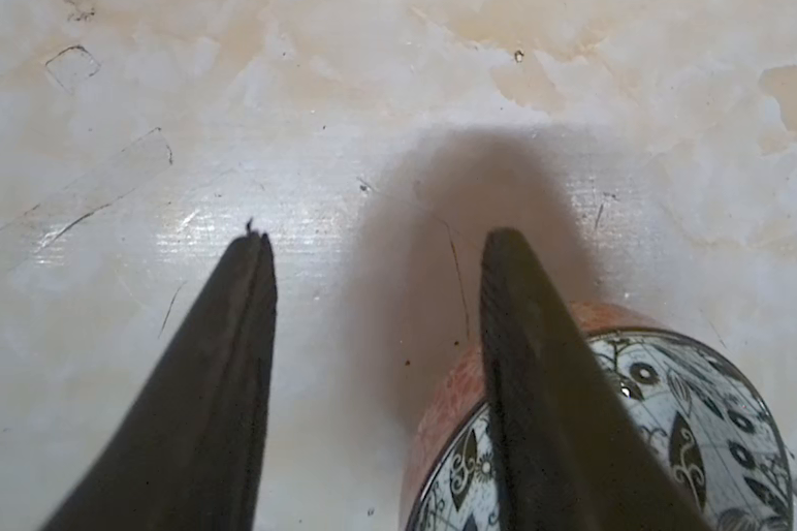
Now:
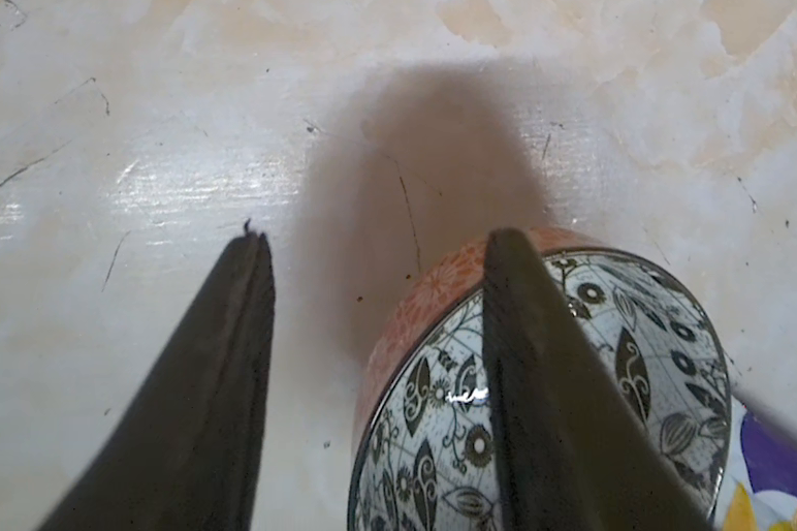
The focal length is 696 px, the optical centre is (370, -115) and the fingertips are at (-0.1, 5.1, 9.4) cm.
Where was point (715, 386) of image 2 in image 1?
[776, 483]
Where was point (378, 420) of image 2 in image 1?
[426, 492]
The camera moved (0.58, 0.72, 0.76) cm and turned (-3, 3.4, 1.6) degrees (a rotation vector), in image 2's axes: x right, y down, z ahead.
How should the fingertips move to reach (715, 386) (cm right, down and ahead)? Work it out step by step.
In image 1: (776, 483)
Lens distortion: small
Corrected for the turn = (776, 483) rotated by (3, -3.4, -1.6) degrees = (722, 395)
Disparity in y = 395 - 386 = 9 px, too small to triangulate
Depth ≈ 20.6 cm
Right of the camera ≈ 10.2 cm
Down from the camera ≈ 13.9 cm
From the fingertips = (right, down, depth) - fingertips = (10.2, 13.9, 20.6) - (-0.1, 5.1, 9.4) = (10.3, 8.8, 11.2) cm
Between the fingers? no
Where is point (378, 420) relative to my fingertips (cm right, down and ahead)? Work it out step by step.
In image 1: (426, 492)
Lens distortion: small, but non-square pixels can throw off triangulation
Depth ≈ 17.2 cm
Right of the camera ≈ 0.2 cm
Down from the camera ≈ 12.4 cm
From the fingertips = (right, down, depth) - fingertips = (0.2, 12.4, 17.2) - (-0.1, 5.1, 9.4) = (0.3, 7.3, 7.8) cm
Between the fingers? no
